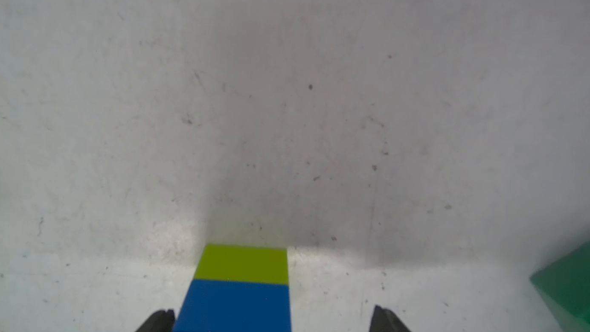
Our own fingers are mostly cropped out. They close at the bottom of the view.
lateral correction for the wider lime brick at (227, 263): left
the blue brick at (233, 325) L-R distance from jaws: left: 0.01 m
